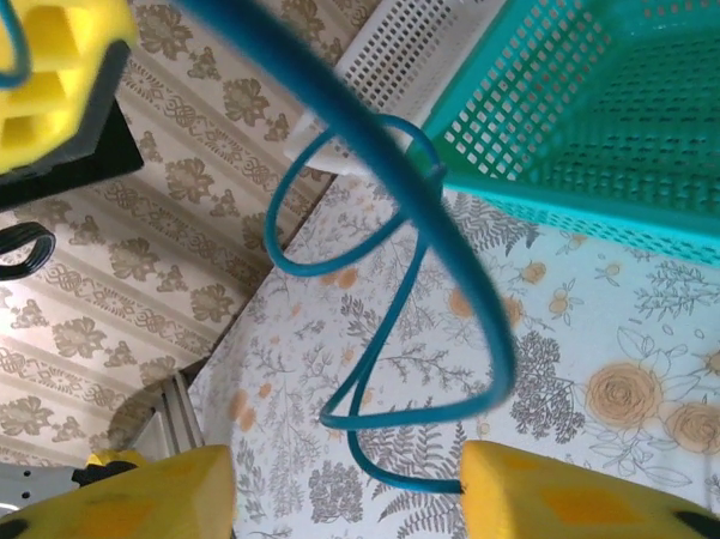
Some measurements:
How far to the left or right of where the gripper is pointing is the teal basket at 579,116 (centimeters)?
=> Lining my fingers up with the teal basket at 579,116 takes a sideways move of 20.8 centimeters to the right.
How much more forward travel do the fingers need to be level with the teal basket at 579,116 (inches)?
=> Depth-wise, along the approach, the teal basket at 579,116 lies in front of the fingers by 14.0 inches.
